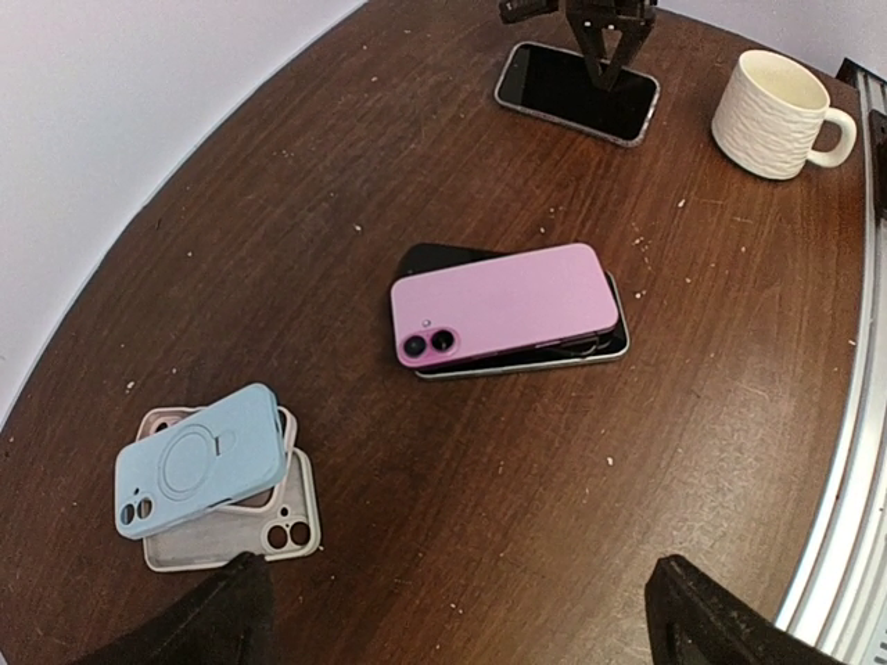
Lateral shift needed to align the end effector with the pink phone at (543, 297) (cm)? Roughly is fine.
right: 5 centimeters
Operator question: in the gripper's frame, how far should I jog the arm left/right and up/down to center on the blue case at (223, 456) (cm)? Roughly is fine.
left: 15 centimeters, then down: 9 centimeters
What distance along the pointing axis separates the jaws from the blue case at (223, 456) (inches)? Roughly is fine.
6 inches
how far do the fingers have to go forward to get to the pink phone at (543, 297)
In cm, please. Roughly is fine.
23 centimeters
